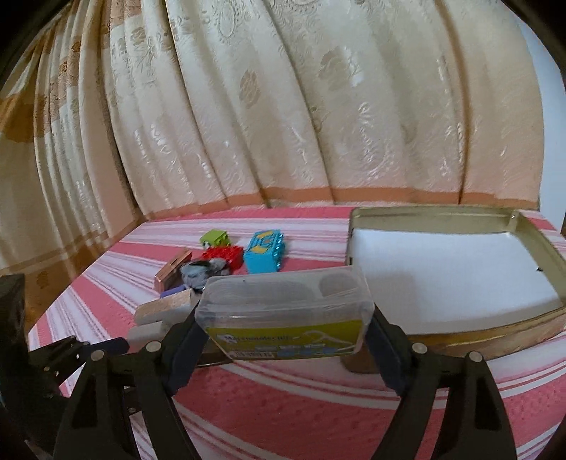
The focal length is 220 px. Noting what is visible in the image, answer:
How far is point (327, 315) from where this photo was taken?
7.9cm

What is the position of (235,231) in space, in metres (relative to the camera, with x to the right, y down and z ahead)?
(-0.096, -0.023, 0.413)

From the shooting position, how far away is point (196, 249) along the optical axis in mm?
384

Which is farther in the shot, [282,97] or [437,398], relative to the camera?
[282,97]

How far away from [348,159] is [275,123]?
153 mm

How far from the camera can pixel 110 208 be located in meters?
0.52

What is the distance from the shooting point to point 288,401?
0.14m

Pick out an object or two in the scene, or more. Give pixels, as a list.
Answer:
- clear plastic box (287, 311)

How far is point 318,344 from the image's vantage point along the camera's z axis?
0.09 meters

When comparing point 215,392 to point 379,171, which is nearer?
point 215,392

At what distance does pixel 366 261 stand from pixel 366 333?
0.17 m

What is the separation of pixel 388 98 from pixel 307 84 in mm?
147

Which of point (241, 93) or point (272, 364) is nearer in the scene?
point (272, 364)

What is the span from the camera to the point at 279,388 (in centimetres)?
14.6

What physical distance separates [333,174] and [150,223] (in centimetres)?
57.9

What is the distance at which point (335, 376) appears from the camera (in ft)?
0.48

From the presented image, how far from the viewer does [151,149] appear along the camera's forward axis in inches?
18.56

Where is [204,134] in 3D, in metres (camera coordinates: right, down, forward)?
(-0.170, -0.230, 0.395)
